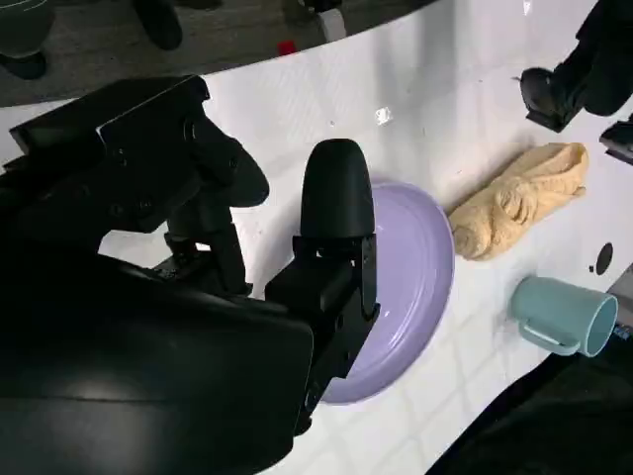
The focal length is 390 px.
**Question:** Find which of point (502, 40) and point (238, 34) lies farther from the camera.
**Answer:** Point (238, 34)

**Question:** Find out if point (353, 106) is farther than 200 mm from the camera
**Answer:** Yep

**Question:** the depth at the plate?
**Answer:** 405 mm

**Question:** Can you see the towel?
**Answer:** Yep

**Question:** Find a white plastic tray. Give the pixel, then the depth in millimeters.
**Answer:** The camera can't see the white plastic tray from here.

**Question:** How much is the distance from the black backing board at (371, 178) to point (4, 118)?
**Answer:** The camera can't see the black backing board from here.

